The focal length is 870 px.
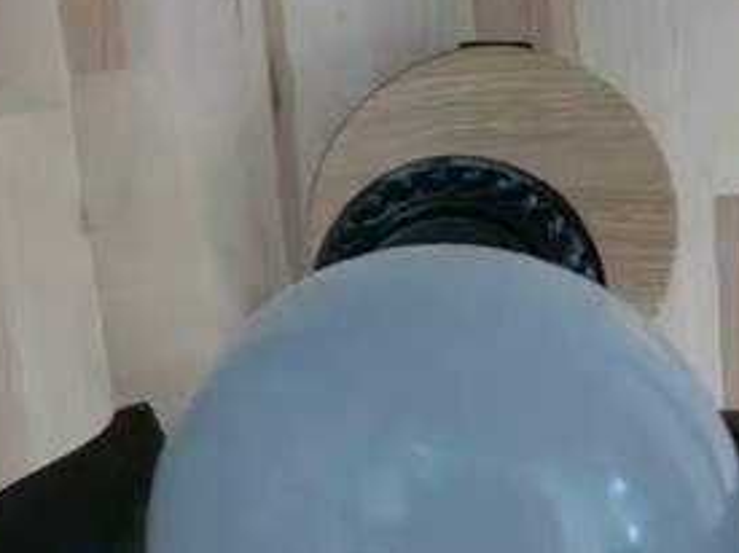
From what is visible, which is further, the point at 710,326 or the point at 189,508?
the point at 710,326

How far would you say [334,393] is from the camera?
8.2 cm

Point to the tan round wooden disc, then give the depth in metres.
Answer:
(616, 151), 0.318 metres

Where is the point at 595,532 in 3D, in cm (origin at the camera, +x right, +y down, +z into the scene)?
(2.0, 2.3, 7.7)

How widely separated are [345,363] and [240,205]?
0.300m

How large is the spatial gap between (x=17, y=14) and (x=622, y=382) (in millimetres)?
370

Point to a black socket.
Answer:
(458, 229)

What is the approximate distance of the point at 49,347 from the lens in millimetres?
397

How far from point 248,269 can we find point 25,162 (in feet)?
0.371

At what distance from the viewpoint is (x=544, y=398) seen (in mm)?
80

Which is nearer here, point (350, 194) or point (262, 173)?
point (350, 194)

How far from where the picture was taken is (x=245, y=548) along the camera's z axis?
0.080 meters

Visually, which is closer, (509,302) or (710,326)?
(509,302)

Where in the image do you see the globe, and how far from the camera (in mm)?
(447, 495), 77 mm

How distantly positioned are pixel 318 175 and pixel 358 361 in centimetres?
25.8

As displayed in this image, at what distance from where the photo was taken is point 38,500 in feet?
0.254

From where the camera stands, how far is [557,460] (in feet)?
0.256

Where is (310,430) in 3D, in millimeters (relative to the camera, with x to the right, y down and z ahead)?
(-6, 14, 81)

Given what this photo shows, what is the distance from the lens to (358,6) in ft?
1.174

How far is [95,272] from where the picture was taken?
390 mm
